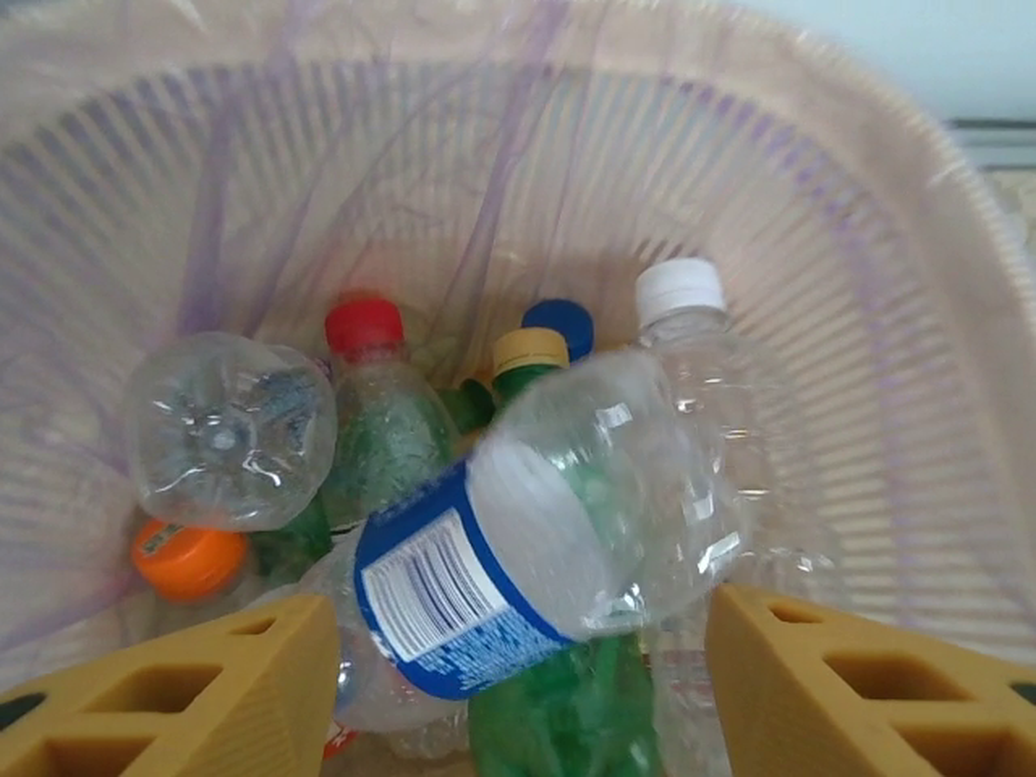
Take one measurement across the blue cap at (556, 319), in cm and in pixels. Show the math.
True span ≈ 3.2 cm
Endpoints: (535, 304), (593, 346)
Span in the image = √((593 - 535)² + (346 - 304)²) = 72 px
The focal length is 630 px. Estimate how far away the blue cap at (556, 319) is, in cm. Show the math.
Distance = focal length · true span / span in the image = 630 · 3.2 / 72 = 28.0 cm
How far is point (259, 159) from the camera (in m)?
0.18
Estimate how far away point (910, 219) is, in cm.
16.0
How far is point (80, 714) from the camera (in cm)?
6.1
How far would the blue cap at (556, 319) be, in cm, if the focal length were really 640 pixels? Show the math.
Distance = focal length · true span / span in the image = 640 · 3.2 / 72 = 28.4 cm
